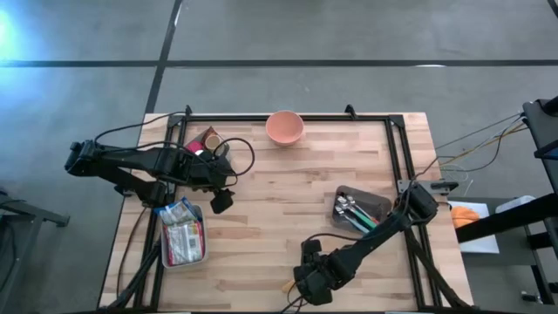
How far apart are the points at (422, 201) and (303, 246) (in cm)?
37.3
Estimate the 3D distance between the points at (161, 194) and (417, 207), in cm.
76.3
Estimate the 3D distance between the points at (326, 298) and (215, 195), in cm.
44.4
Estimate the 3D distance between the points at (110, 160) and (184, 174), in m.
0.170
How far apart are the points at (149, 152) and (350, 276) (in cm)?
56.9
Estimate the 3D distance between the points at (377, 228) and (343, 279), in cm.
15.4
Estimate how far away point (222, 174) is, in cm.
68.3
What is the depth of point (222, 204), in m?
0.749
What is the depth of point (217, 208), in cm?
75.4
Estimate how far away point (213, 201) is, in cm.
76.5
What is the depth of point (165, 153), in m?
0.640
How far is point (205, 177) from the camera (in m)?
0.651
